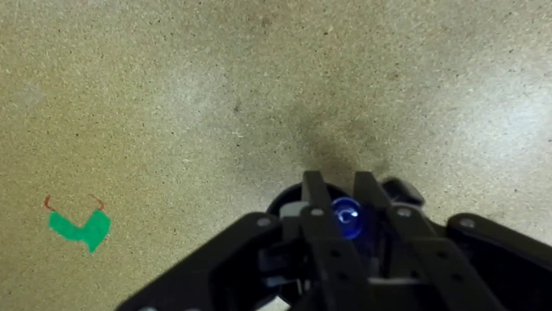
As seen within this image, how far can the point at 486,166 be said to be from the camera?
301 millimetres

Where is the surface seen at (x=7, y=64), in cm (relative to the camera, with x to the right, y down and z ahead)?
(-24.8, -8.4, 34.5)

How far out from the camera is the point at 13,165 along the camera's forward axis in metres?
0.39

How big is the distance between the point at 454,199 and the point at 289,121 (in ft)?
0.51

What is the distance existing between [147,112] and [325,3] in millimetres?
180

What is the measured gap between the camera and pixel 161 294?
8.8 cm

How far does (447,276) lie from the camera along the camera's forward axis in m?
0.09

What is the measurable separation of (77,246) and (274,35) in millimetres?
327

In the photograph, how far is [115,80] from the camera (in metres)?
0.33

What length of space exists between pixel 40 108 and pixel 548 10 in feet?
1.40

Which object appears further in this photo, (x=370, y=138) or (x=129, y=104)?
(x=129, y=104)

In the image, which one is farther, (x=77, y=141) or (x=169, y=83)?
(x=77, y=141)

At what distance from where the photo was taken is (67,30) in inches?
12.63

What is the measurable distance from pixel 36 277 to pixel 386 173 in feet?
1.42

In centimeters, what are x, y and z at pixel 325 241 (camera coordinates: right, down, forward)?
(1.4, 2.3, 10.3)

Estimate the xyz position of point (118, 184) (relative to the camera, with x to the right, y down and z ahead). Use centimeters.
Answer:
(-15.9, 2.9, 37.8)

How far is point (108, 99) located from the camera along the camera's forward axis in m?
0.34

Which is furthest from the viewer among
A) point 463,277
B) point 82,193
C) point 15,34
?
point 82,193

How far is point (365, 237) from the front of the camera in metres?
0.15

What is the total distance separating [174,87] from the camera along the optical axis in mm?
324

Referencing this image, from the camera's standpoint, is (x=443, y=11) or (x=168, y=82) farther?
(x=168, y=82)

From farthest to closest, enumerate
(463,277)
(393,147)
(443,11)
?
(393,147) → (443,11) → (463,277)

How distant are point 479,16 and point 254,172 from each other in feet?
0.70
